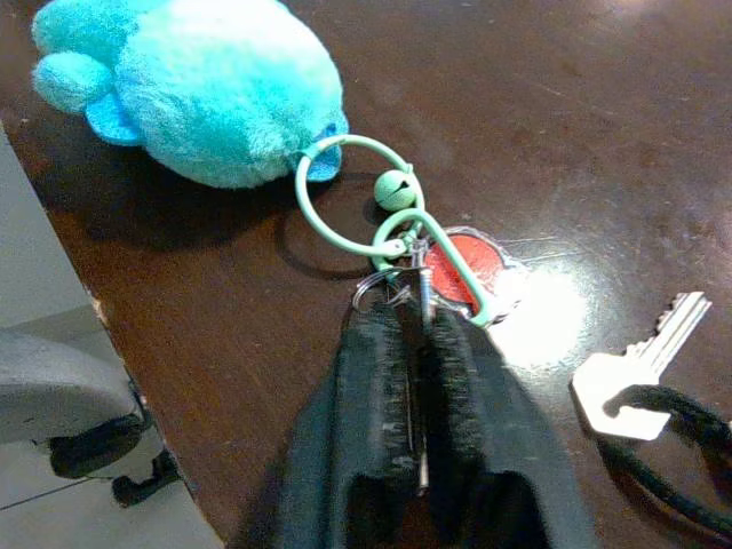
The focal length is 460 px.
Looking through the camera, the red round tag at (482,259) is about 5.9 inches away.
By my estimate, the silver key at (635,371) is 5.1 inches from the camera.
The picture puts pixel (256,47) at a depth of 5.1 inches.
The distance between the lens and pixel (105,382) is 18.5 inches.
